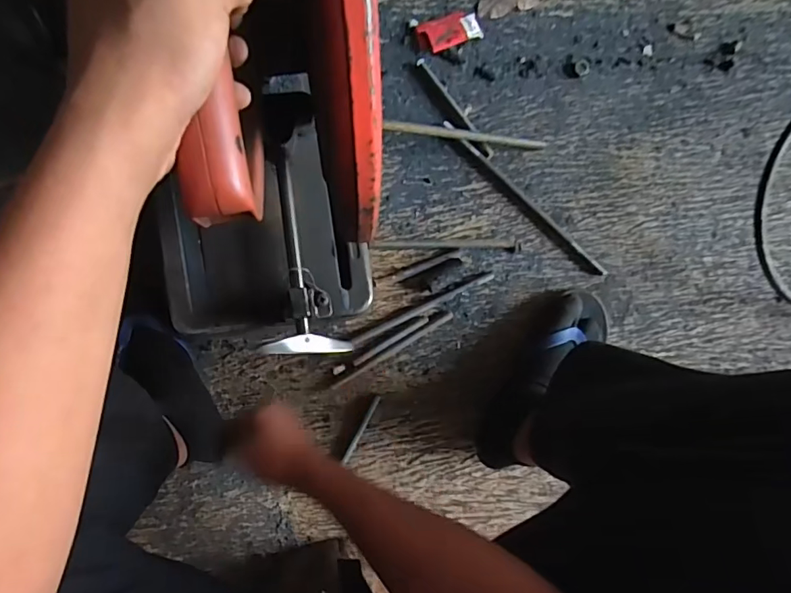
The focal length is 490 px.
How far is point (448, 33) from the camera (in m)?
0.654
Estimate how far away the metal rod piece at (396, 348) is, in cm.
68.0
